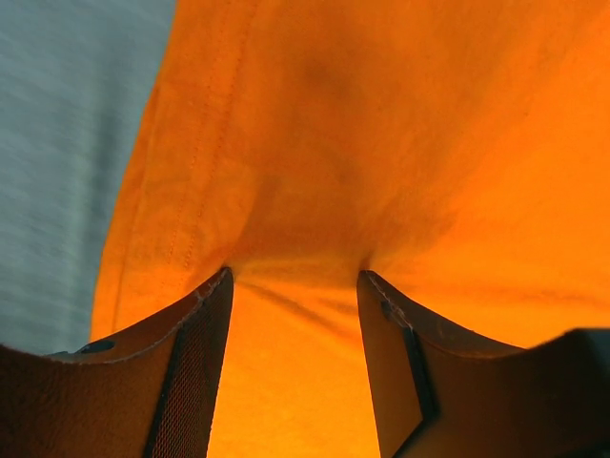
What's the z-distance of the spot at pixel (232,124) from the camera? 12.4 centimeters
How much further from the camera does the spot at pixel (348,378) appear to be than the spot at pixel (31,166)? 5.6 centimeters
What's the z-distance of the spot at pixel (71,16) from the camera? 10.5 centimeters
